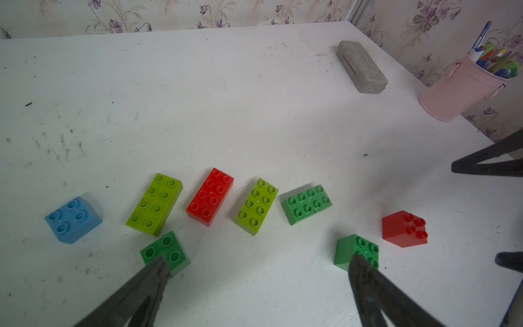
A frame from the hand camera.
Question: When the blue square brick seen at 71,221 is pulled away from the green square seen at 351,245, which side of the blue square brick seen at 71,221 goes first, left or right?
Answer: left

Question: Want the blue square brick seen at 71,221 farther from the image centre? Push it from which side, left or right?
Answer: right

Question: Pushing the red square seen at 404,226 from its left side in the image, would it travel toward the middle or the edge of the photo?
Answer: the edge

